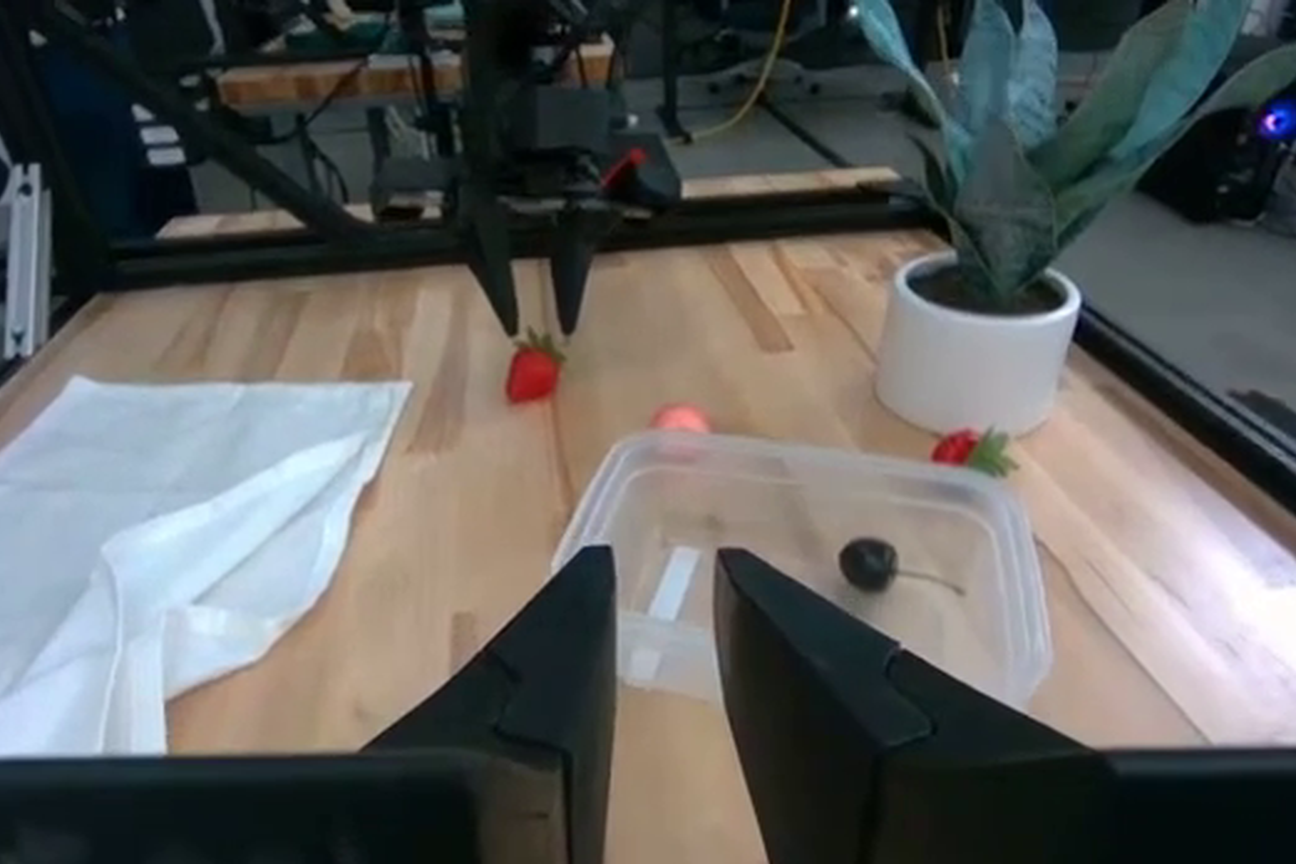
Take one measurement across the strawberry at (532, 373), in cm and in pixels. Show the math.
Physical span ≈ 4.4 cm
Opposite edges: (525, 401), (544, 334)
Apparent span = √((544 − 525)² + (401 − 334)²) = 70 px
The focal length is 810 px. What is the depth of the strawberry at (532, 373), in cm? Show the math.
Distance from the camera = focal length × physical span / apparent span = 810 × 4.4 / 70 = 50.9 cm
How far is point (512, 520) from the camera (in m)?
0.411
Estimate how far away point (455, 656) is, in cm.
33.8
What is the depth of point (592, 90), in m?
0.433
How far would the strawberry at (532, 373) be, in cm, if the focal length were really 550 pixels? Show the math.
Distance from the camera = focal length × physical span / apparent span = 550 × 4.4 / 70 = 34.6 cm
